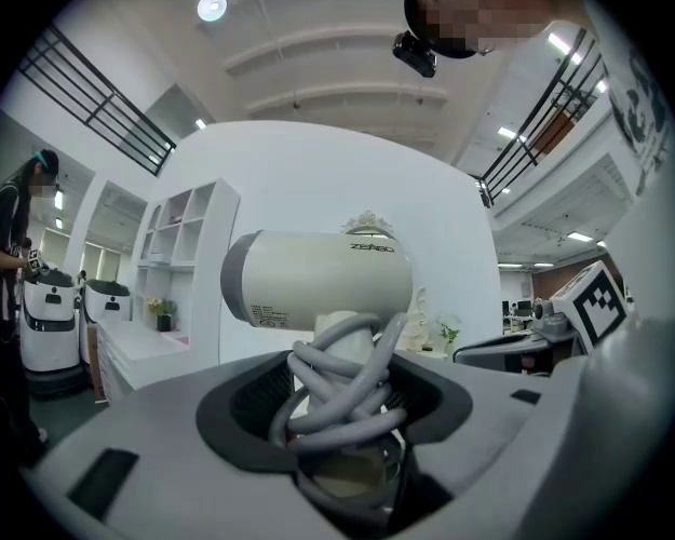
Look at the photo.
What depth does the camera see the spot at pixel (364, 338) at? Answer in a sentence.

The image puts the spot at pixel (364, 338) at a depth of 0.092 m.

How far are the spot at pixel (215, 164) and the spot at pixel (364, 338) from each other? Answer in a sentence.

From the spot at pixel (215, 164) to the spot at pixel (364, 338) it is 2.148 m.

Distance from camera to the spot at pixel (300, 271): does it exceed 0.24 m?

no

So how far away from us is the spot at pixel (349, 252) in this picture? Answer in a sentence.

The spot at pixel (349, 252) has a depth from the camera of 0.106 m.

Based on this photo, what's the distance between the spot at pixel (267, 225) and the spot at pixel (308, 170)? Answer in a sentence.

As the crow flies, the spot at pixel (267, 225) to the spot at pixel (308, 170) is 0.527 m.

